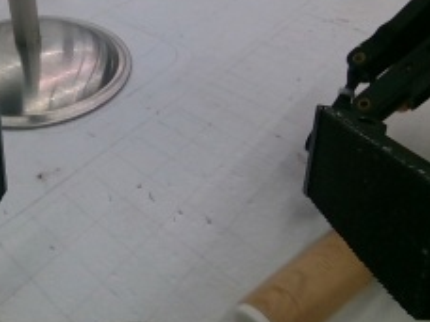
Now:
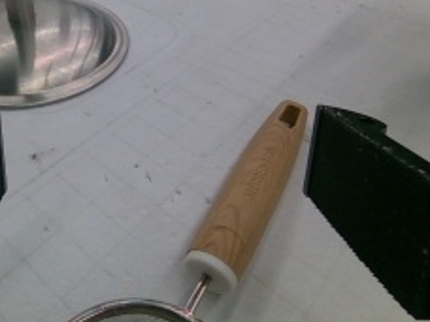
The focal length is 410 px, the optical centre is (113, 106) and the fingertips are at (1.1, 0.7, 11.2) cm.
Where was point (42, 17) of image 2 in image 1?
[47, 40]
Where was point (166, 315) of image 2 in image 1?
out of view
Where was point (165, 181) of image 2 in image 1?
[167, 201]
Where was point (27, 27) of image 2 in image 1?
[33, 49]
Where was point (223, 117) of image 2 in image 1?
[223, 139]
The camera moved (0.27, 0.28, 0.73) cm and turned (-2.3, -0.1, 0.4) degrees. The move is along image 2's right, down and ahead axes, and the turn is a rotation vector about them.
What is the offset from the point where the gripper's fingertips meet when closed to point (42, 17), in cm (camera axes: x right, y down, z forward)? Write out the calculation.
In image 1: (47, 40)
Lens distortion: small
Corrected for the turn = (47, 40) rotated by (2.3, 0.1, -0.4) degrees = (47, 23)
Shift in y = 23 - 17 = 6 px, too small to triangulate
Estimated depth ≈ 31.0 cm
Right of the camera = (x - centre x) × depth / focal length = (42 - 113) × 31.0 / 410 = -5.4 cm
Down from the camera = (y - centre y) × depth / focal length = (17 - 106) × 31.0 / 410 = -6.7 cm
Offset = (right, down, depth) - fingertips = (-5.4, -6.7, 31.0) - (1.1, 0.7, 11.2) = (-6.5, -7.4, 19.8) cm
If I closed now, would that point be between the fingertips? no
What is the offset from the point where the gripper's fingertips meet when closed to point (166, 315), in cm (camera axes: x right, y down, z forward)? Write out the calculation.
In image 1: out of view, so can't triangulate
Estimated depth ≈ 14.2 cm
Right of the camera = (x - centre x) × depth / focal length = (166 - 113) × 14.2 / 410 = 1.8 cm
Down from the camera = (y - centre y) × depth / focal length = (315 - 106) × 14.2 / 410 = 7.2 cm
Offset = (right, down, depth) - fingertips = (1.8, 7.2, 14.2) - (1.1, 0.7, 11.2) = (0.7, 6.5, 3.0) cm
If I closed now, would that point be between the fingertips? no
